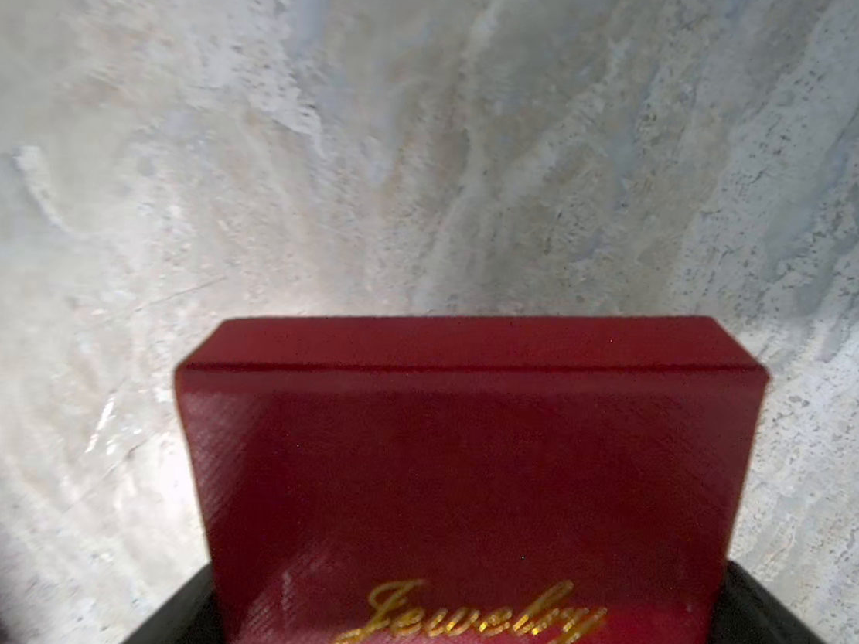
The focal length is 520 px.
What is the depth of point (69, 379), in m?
0.160
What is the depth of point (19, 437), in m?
0.166
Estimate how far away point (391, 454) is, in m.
0.069
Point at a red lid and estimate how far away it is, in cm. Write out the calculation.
Position in the image: (465, 478)
Edges: (208, 540), (729, 540)
Size in the image = 729 − 208 = 521 px
Actual size ≈ 7.4 cm
Distance = focal length × actual size ÷ size in the image = 520 × 7.4 ÷ 521 = 7.4 cm
